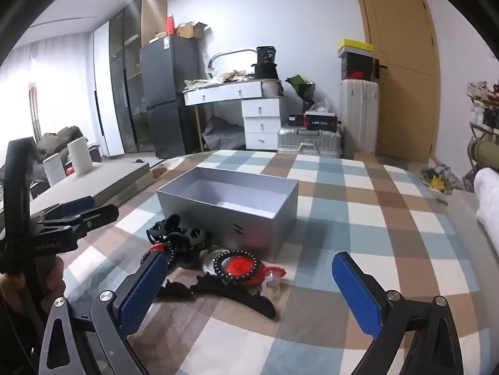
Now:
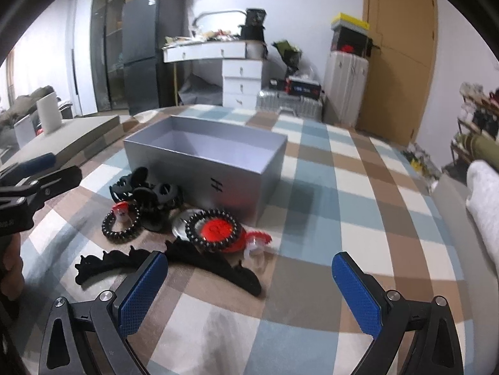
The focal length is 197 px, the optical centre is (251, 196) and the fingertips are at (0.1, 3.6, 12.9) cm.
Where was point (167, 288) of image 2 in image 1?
[197, 313]
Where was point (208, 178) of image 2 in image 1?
[231, 224]
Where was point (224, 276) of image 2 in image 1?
[245, 303]
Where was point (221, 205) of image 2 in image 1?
[244, 246]
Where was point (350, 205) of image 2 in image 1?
[361, 236]
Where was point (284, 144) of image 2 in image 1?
[297, 189]
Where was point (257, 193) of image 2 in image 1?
[271, 235]
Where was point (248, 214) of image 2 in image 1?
[267, 252]
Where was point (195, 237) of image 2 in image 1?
[222, 272]
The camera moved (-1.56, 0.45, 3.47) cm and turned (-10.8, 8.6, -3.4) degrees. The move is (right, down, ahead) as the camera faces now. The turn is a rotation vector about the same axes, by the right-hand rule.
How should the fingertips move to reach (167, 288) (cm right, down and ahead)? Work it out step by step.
In image 1: (197, 313)
Lens distortion: too large to triangulate
Depth by eye ≈ 13.7 cm
Right of the camera ≈ -6.8 cm
Down from the camera ≈ 7.5 cm
From the fingertips = (right, down, depth) - fingertips = (-6.8, 7.5, 13.7) - (0.1, 3.6, 12.9) = (-6.9, 3.9, 0.8) cm
Is that point where the fingertips would close? no
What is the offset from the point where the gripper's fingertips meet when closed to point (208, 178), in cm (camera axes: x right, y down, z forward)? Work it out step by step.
In image 1: (231, 224)
Lens distortion: small
With the camera's turn undone = (231, 224) rotated by (10.8, -8.6, 3.4) degrees = (200, 185)
Parallax in x = 200 - 208 = -8 px, too small to triangulate
Depth by eye ≈ 18.0 cm
Right of the camera = (x - centre x) * depth / focal length = (208 - 251) * 18.0 / 197 = -3.9 cm
Down from the camera = (y - centre y) * depth / focal length = (178 - 196) * 18.0 / 197 = -1.6 cm
From the fingertips = (right, down, depth) - fingertips = (-3.9, -1.6, 18.0) - (0.1, 3.6, 12.9) = (-4.0, -5.2, 5.1) cm
Is that point where the fingertips would close? no
